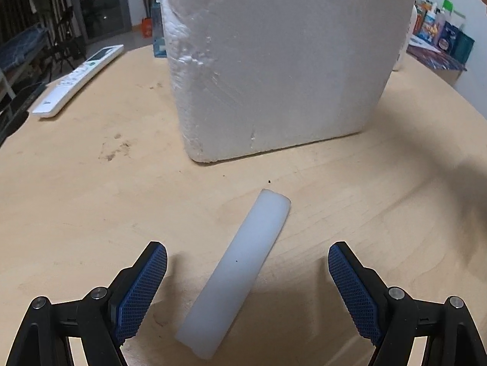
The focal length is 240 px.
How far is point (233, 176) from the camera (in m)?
0.172
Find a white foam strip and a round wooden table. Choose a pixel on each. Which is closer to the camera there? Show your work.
White foam strip: at (238, 270), depth ~ 12.8 cm
Round wooden table: at (54, 201), depth ~ 14.9 cm
Compare the depths: 12.8 < 14.9
Answer: white foam strip
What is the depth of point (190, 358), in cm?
9.7
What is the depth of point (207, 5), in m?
0.085
